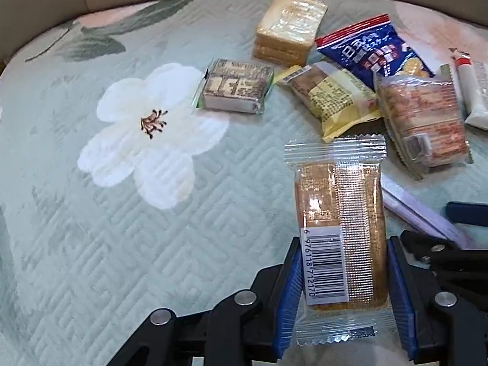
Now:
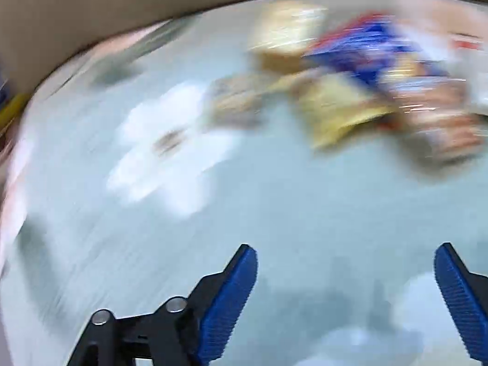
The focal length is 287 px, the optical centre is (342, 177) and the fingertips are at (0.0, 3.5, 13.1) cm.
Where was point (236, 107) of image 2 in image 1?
[232, 92]
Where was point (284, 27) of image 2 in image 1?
[288, 16]
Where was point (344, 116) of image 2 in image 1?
[346, 113]
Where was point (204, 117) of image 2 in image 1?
[194, 101]
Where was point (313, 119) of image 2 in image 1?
[313, 113]
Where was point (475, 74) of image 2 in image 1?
[469, 87]
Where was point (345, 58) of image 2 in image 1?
[347, 56]
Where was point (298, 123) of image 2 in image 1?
[297, 118]
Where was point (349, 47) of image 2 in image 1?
[352, 46]
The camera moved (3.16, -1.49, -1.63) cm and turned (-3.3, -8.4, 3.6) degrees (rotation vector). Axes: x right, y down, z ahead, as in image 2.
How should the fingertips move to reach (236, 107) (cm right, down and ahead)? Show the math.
Match in image 1: (232, 92)
Lens distortion: noticeable, but triangulation still works here
Without the rotation = (232, 92) rotated by (3.3, 8.4, -3.6) degrees = (271, 84)
Shift in x = 271 - 236 = 35 px
Pixels from centre = 271 - 342 = -71 px
Depth = (focal length * move right - pixels from centre * move ahead) / shift = (287 * 3.16 - (-71) * (-1.63)) / 35 = (906.92 - 115.73) / 35 = 791.19 / 35 = 22.6 cm
Right of the camera: about -9.0 cm
Down from the camera: about -5.9 cm
Offset = (right, down, depth) - fingertips = (-9.0, -5.9, 22.6) - (0.0, 3.5, 13.1) = (-9.0, -9.4, 9.5) cm
Between the fingers? no
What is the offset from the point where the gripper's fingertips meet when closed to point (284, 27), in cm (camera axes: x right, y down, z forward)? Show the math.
Match in image 1: (288, 16)
Lens distortion: noticeable, but triangulation still works here
Without the rotation = (288, 16) rotated by (3.3, 8.4, -3.6) degrees = (319, -1)
Shift in x = 319 - 284 = 35 px
Pixels from centre = 319 - 342 = -23 px
Depth = (focal length * move right - pixels from centre * move ahead) / shift = (287 * 3.16 - (-23) * (-1.63)) / 35 = (906.92 - 37.49) / 35 = 869.43 / 35 = 24.8 cm
Right of the camera: about -5.7 cm
Down from the camera: about -14.6 cm
Offset = (right, down, depth) - fingertips = (-5.7, -14.6, 24.8) - (0.0, 3.5, 13.1) = (-5.7, -18.1, 11.7) cm
Between the fingers? no
